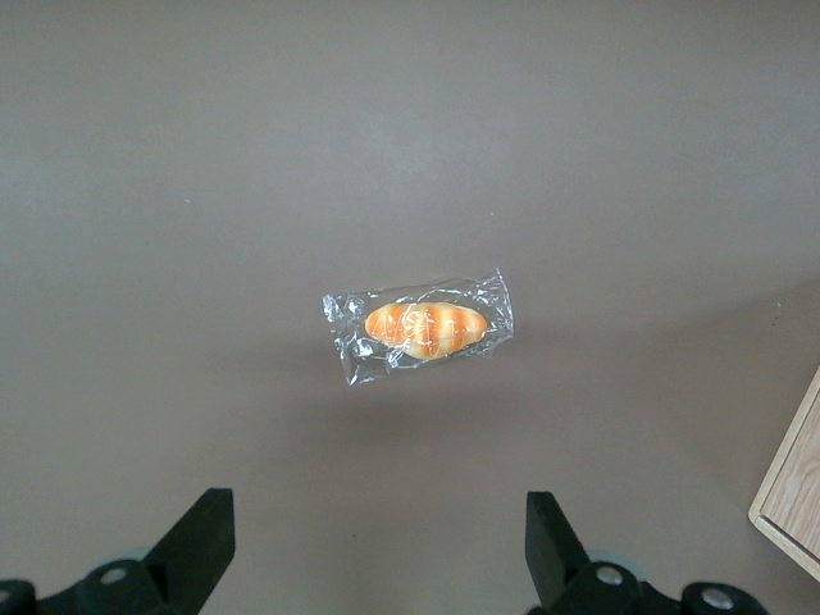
> Sideways, where's the bun at x=424, y=327 compared to the fingertips (inches)? Return JSON. Use signs: + is right.
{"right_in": 1.0}
> The bun at x=424, y=327: how far in front of the fingers, along the direction the hand points (inches)? Return JSON.
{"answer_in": 14.4}
